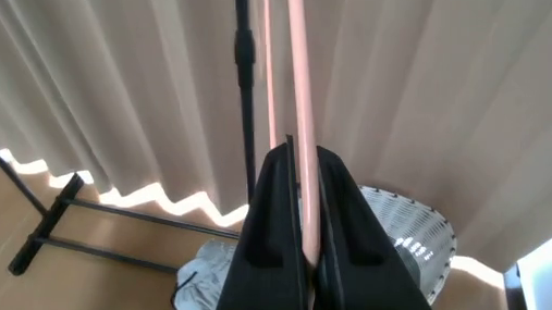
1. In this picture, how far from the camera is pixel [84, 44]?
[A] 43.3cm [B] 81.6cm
B
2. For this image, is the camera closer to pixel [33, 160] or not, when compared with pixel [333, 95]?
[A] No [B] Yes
A
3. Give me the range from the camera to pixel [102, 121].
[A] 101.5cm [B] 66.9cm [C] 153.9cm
A
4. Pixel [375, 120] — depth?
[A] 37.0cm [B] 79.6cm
B
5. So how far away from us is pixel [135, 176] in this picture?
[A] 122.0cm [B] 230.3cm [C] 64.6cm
A
